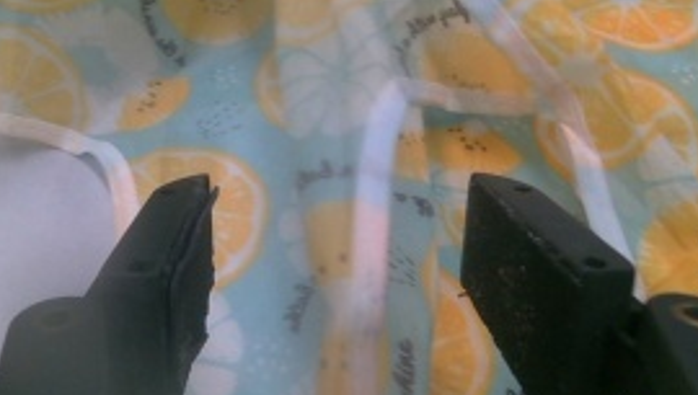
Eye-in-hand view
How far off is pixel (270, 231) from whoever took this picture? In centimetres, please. 16.5 cm
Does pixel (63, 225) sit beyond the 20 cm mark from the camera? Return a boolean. false
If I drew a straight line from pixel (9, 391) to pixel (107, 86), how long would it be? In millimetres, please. 154 mm
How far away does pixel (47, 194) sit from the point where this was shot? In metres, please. 0.177 m
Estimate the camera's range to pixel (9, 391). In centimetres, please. 5.5 cm
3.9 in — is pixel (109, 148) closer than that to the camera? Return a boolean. false
